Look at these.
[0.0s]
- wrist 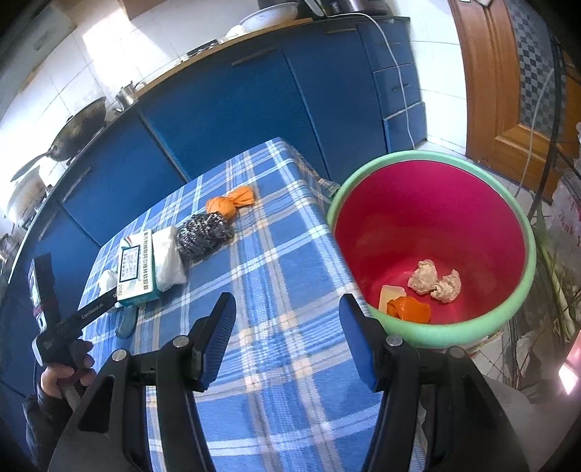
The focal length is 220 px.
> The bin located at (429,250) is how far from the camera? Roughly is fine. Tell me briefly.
The bin located at (429,250) sits about 36 centimetres away.
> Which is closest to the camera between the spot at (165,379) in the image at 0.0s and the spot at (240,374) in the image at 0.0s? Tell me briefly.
Looks like the spot at (165,379) in the image at 0.0s.
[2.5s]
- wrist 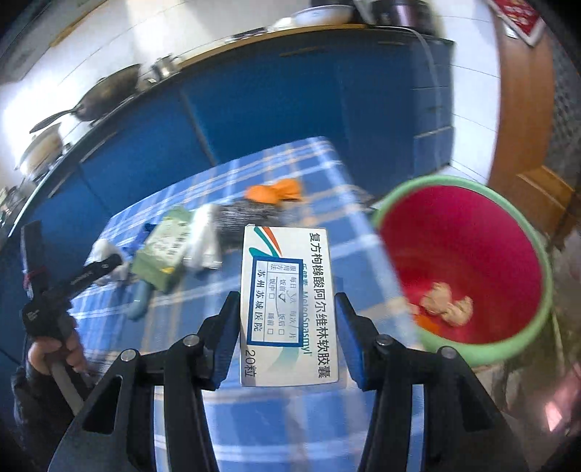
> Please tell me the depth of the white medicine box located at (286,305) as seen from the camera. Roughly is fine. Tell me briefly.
The camera is 11 centimetres from the white medicine box located at (286,305).
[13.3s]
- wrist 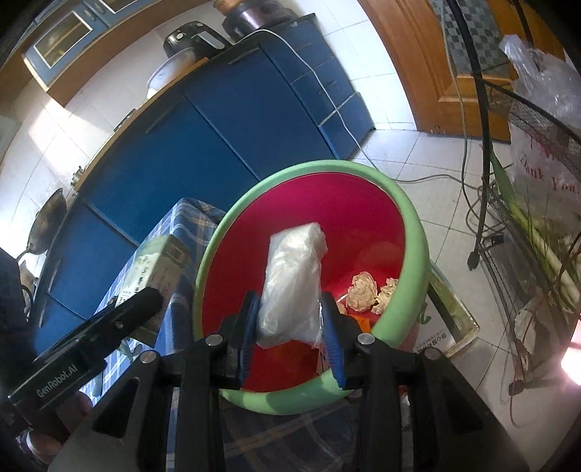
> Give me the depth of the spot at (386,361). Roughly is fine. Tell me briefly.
Close to 6 centimetres.
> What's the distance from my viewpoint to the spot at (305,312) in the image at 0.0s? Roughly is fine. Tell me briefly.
Around 16 centimetres.
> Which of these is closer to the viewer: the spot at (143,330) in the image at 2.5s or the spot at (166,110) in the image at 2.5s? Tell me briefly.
Should be the spot at (143,330) in the image at 2.5s.
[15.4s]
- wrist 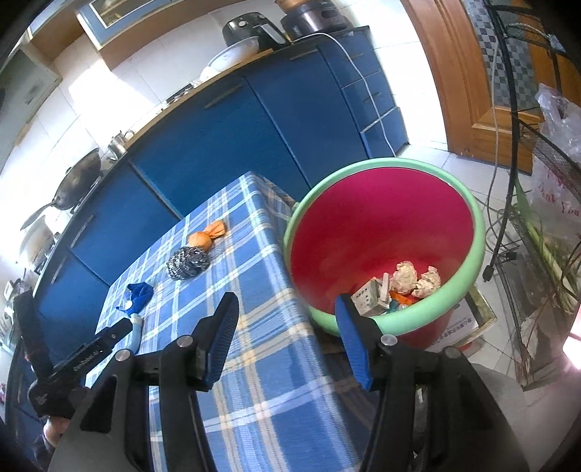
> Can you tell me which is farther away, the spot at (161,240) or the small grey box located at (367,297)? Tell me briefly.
The spot at (161,240) is further.
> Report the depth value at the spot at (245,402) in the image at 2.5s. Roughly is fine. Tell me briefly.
Depth: 12 centimetres.
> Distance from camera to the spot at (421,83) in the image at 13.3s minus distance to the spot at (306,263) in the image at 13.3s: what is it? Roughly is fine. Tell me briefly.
The gap is 56 centimetres.
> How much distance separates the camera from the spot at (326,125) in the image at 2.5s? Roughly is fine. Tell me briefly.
Close to 69 centimetres.
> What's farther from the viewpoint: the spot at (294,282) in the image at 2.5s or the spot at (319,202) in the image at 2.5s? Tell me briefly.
The spot at (319,202) in the image at 2.5s, by depth.
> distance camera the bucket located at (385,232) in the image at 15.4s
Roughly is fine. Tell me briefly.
It's about 37 centimetres away.
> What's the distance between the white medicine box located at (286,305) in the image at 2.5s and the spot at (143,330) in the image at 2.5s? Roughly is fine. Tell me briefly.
19 centimetres or so.
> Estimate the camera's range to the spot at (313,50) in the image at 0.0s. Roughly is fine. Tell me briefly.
Its depth is about 57 centimetres.
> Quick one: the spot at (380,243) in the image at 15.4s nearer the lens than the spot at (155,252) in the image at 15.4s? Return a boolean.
True
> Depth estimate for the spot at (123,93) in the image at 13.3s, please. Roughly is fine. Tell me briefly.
It's about 74 centimetres away.
